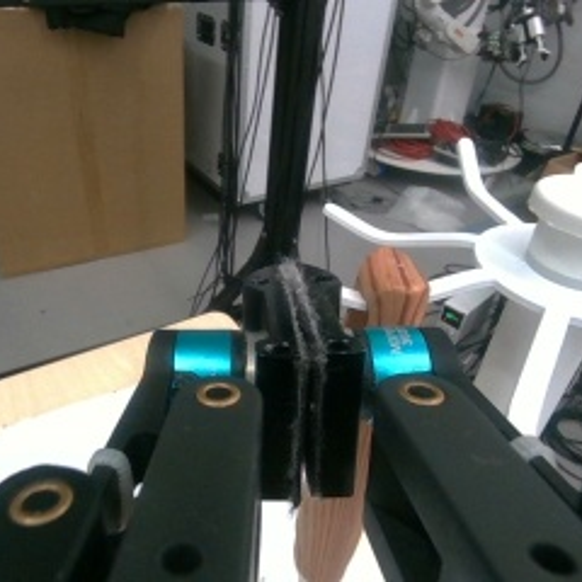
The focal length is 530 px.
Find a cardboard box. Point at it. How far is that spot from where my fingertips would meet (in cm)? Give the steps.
Where the fingertips would meet: at (275, 320), depth ≈ 11.2 cm
Cardboard box: at (66, 93), depth ≈ 164.8 cm
Ahead = object depth − fingertip depth = 164.8 − 11.2 = 153.6 cm
Right of the fingertips ≈ -53.3 cm
Down from the fingertips ≈ -62.2 cm
Distance = √(ahead² + right² + down²) = √(153.6² + (-53.3)² + (-62.2)²) = 174.1 cm
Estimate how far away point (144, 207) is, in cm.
199.6
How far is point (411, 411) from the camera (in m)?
0.067
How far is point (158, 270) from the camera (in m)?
1.971
